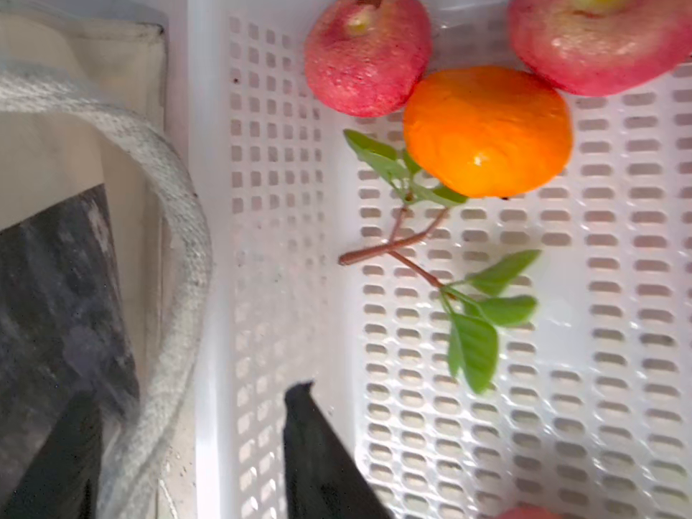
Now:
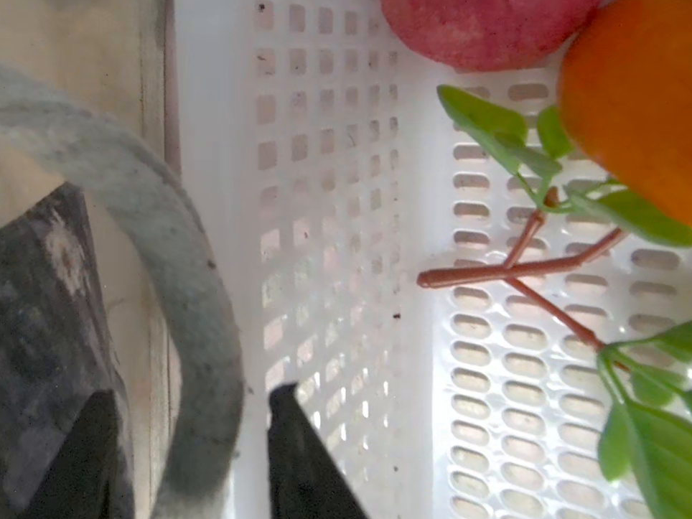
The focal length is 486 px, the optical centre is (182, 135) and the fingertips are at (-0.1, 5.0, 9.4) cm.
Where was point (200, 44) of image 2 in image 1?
[201, 90]
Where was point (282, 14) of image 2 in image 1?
[245, 77]
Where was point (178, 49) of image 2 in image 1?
[188, 97]
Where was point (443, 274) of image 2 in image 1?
[354, 254]
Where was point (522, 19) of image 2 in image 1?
[375, 85]
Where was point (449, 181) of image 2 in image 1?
[356, 192]
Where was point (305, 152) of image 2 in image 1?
[259, 158]
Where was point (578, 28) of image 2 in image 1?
[408, 93]
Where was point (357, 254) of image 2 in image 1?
[297, 245]
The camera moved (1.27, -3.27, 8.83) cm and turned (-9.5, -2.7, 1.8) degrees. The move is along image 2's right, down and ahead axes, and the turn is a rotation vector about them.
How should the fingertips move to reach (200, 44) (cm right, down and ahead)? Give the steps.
Match in image 1: (201, 90)
Lens distortion: small
With the camera's turn undone = (201, 90) rotated by (9.5, 2.7, -1.8) degrees = (222, 5)
Parallax in y = 5 - 44 = -39 px
Pixels from centre = 5 - 135 = -130 px
Depth = (focal length * move down - pixels from centre * move ahead) / parallax = (486 * (-3.27) - (-130) * 8.83) / (-39) = (-1589.22 - (-1147.9)) / (-39) = -441.32 / (-39) = 11.3 cm
Right of the camera = (x - centre x) * depth / focal length = (200 - 182) * 11.3 / 486 = 0.4 cm
Down from the camera = (y - centre y) * depth / focal length = (44 - 135) * 11.3 / 486 = -2.1 cm
From the fingertips = (right, down, depth) - fingertips = (0.4, -2.1, 11.3) - (-0.1, 5.0, 9.4) = (0.5, -7.1, 1.9) cm
Would the fingertips close on that exact spot? no
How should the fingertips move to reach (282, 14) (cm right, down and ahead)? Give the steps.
Match in image 1: (245, 77)
Lens distortion: small, but non-square pixels can throw off triangulation
Depth: about 11.8 cm
Right of the camera = (x - centre x) * depth / focal length = (282 - 182) * 11.8 / 486 = 2.4 cm
Down from the camera = (y - centre y) * depth / focal length = (14 - 135) * 11.8 / 486 = -2.9 cm
From the fingertips = (right, down, depth) - fingertips = (2.4, -2.9, 11.8) - (-0.1, 5.0, 9.4) = (2.5, -7.9, 2.4) cm
Would the fingertips close on that exact spot? no
